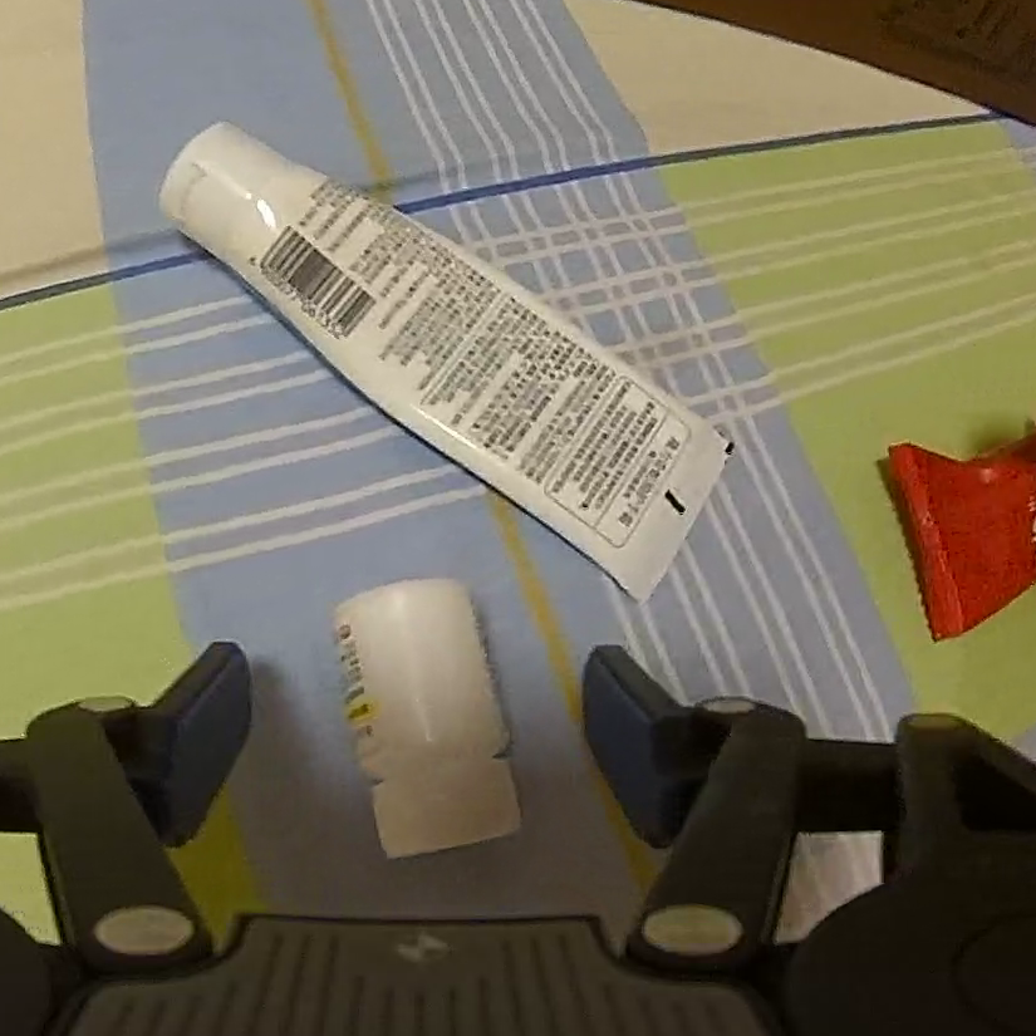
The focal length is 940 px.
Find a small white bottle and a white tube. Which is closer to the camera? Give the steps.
Small white bottle: pixel (422, 711), depth ≈ 15.4 cm
White tube: pixel (430, 330), depth ≈ 20.3 cm
Compare the depths: 15.4 < 20.3
Answer: small white bottle
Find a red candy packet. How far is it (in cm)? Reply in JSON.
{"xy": [1001, 518], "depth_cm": 18.6}
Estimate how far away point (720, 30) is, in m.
0.269
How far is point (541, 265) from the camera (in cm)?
22.5
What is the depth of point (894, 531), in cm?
20.4
